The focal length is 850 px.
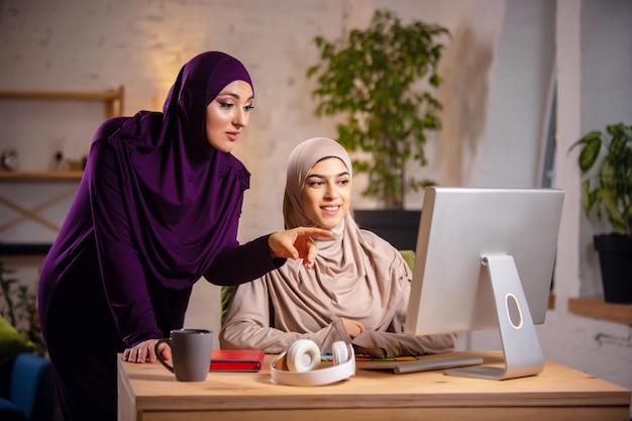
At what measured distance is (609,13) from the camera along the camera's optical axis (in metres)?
3.72

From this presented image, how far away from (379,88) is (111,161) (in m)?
2.91

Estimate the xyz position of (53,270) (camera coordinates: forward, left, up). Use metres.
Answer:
(2.18, 0.68, -0.15)

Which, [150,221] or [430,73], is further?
[430,73]

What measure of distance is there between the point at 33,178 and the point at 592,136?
3.18m

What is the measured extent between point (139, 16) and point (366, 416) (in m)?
4.09

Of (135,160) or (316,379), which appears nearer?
(316,379)

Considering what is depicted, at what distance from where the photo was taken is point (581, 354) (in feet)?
12.3

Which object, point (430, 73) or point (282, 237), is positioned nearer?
point (282, 237)

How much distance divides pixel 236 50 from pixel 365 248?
3.29 m

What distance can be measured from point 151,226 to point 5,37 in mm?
3488

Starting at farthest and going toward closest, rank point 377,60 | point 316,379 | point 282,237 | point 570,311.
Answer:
point 377,60 → point 570,311 → point 282,237 → point 316,379

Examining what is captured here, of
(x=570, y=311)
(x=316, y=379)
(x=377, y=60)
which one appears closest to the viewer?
(x=316, y=379)

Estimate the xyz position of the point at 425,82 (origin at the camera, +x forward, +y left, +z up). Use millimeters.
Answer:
(5266, -681, 797)

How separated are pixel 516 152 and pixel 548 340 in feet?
3.57

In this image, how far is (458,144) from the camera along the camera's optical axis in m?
4.88

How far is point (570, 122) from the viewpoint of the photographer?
3.80 metres

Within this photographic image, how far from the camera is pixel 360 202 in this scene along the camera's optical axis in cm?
553

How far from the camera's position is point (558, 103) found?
3.88 metres

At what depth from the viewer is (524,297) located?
1.83 m

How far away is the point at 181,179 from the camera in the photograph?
208cm

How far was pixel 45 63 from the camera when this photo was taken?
510 cm

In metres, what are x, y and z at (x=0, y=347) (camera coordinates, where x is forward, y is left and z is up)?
(3.19, 1.19, -0.52)
